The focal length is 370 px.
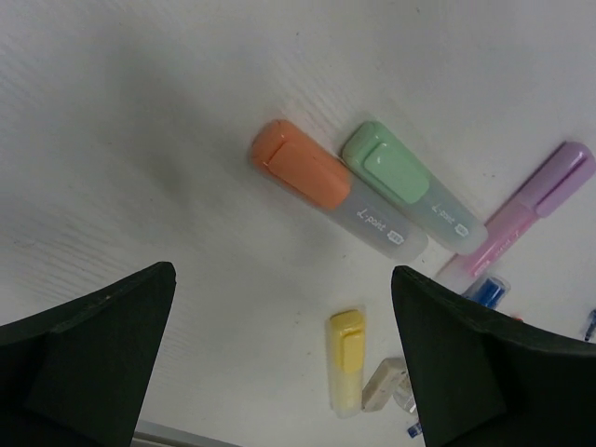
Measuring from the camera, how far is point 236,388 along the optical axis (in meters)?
0.248

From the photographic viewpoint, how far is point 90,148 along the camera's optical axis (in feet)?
0.450

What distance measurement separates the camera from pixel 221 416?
0.262 m

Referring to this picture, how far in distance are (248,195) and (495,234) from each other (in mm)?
162

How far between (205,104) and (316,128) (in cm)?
4.8

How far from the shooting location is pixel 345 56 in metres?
0.147

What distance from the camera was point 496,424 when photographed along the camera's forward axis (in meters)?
0.072

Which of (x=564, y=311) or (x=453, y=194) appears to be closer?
(x=453, y=194)

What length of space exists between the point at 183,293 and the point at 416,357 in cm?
12.1

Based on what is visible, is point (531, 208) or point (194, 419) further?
point (194, 419)

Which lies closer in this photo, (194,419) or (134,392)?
(134,392)

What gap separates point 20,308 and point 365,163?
0.172 meters

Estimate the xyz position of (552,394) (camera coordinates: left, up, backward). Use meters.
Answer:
(-0.040, -0.026, -0.056)

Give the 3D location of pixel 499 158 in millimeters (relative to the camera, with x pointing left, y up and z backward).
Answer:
(-116, 40, -204)

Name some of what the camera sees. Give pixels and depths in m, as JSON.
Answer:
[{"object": "tan eraser", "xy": [382, 384], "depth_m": 0.285}, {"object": "pink highlighter", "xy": [531, 209], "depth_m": 0.217}, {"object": "yellow highlighter", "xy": [345, 363], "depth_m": 0.242}, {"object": "green highlighter", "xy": [400, 177], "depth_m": 0.174}, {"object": "orange highlighter", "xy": [303, 172], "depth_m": 0.152}]

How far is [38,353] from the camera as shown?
0.071 meters

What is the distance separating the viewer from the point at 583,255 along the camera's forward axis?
292mm

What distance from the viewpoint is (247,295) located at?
203 mm
